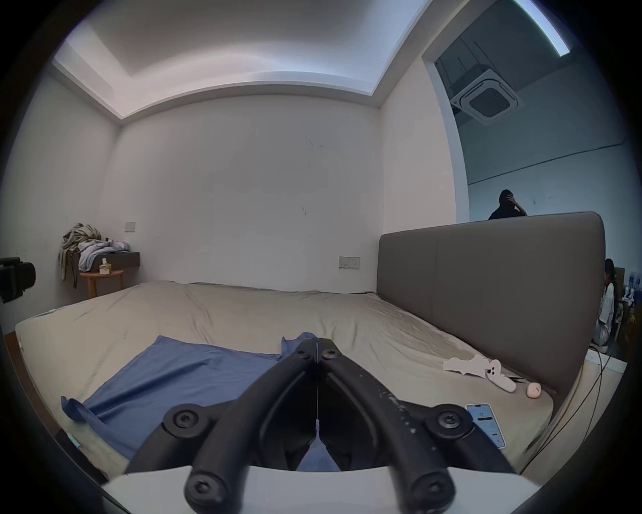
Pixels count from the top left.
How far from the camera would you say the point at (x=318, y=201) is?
1.500 meters.

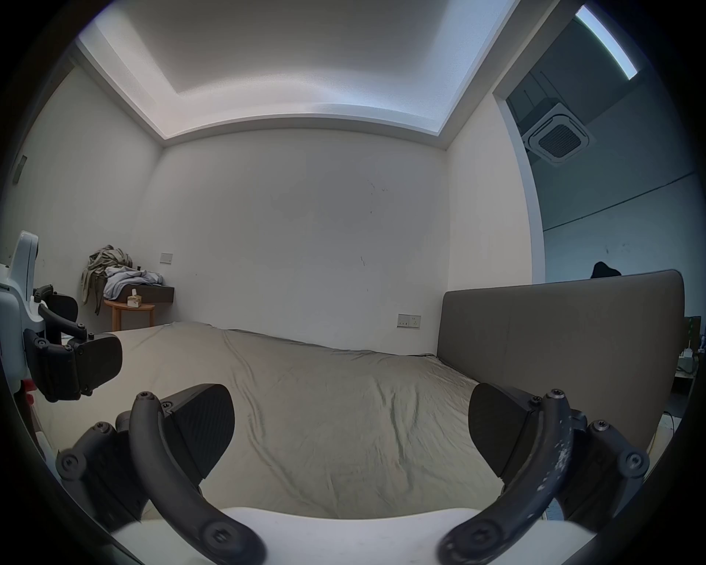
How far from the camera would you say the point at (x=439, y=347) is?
1.391 meters.

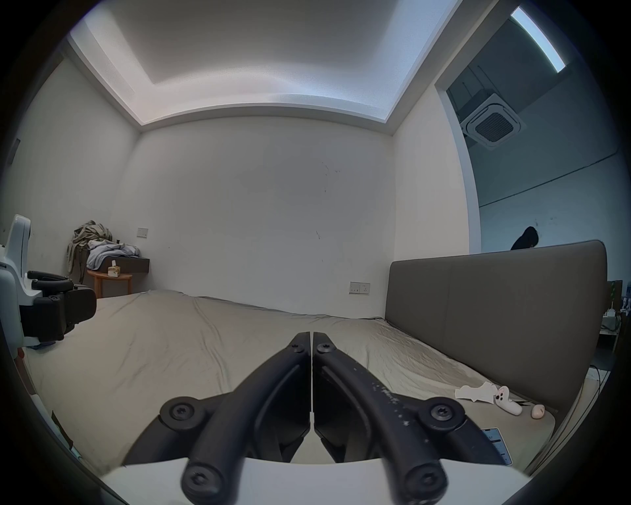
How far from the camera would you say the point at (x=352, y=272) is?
1.515 meters.

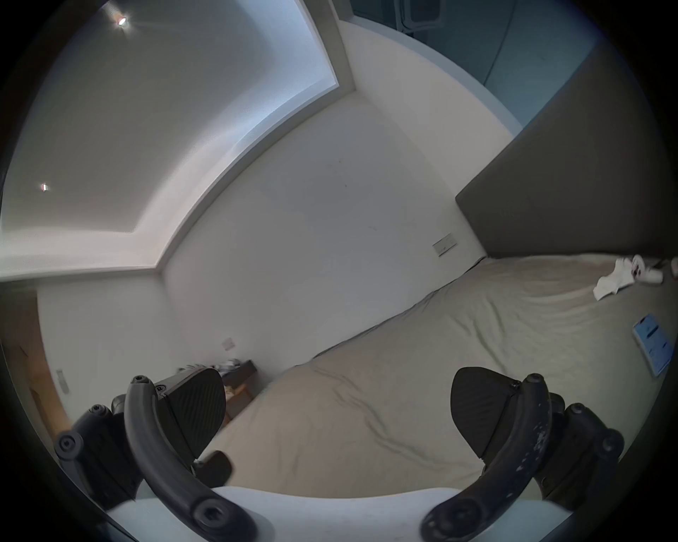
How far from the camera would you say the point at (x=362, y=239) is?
1.467 meters.

